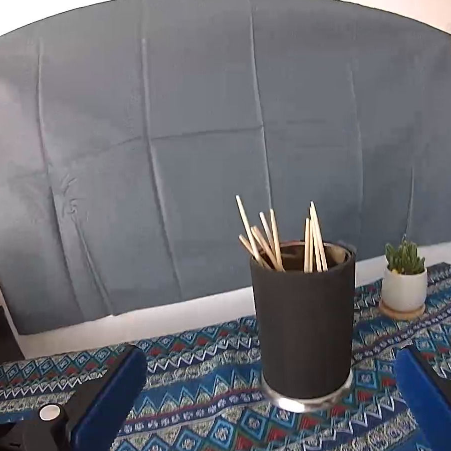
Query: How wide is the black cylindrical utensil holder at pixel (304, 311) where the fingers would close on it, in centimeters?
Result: 9.8 cm.
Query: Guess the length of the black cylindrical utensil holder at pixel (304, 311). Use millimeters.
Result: 190 mm.
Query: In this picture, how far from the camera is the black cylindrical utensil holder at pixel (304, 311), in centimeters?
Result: 27.7 cm.
